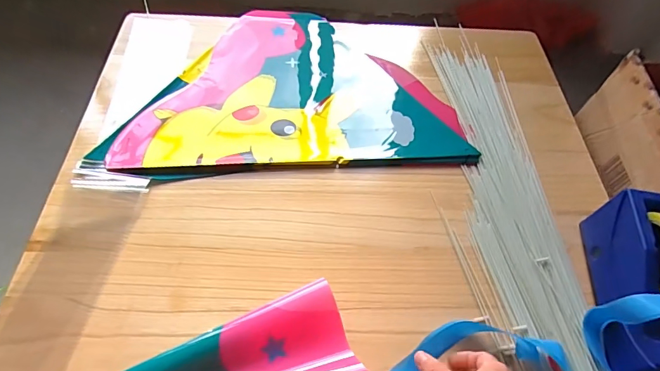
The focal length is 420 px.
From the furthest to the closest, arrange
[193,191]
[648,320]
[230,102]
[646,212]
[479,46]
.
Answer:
[479,46] → [230,102] → [193,191] → [646,212] → [648,320]

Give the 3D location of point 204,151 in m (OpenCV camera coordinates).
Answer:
(-0.179, -0.048, 0.595)

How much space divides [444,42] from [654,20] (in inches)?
48.19

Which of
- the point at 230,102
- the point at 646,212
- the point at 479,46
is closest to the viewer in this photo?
the point at 646,212

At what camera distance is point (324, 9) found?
1.740m

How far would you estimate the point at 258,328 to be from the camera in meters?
0.447

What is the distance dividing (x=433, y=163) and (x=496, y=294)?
8.07 inches

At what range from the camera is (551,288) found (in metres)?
0.518

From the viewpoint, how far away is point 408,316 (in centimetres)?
49.7

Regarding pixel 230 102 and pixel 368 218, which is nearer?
pixel 368 218

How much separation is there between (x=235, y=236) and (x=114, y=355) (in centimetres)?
18.5

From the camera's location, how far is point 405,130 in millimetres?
639

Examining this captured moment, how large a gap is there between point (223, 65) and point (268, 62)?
7.5 centimetres

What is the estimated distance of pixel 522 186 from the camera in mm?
604

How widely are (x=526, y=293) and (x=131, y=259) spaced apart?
1.578ft

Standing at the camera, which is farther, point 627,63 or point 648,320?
point 627,63

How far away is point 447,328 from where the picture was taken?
0.473 metres

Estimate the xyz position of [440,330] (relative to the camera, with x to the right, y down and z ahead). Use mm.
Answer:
(124, 163, 472)

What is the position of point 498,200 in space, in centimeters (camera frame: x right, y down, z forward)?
(23.5, 2.1, 59.0)

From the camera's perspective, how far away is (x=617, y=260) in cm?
49.0

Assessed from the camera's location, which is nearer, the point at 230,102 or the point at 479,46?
the point at 230,102

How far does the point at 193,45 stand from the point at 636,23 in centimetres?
163.4

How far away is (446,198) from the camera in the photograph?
1.929ft
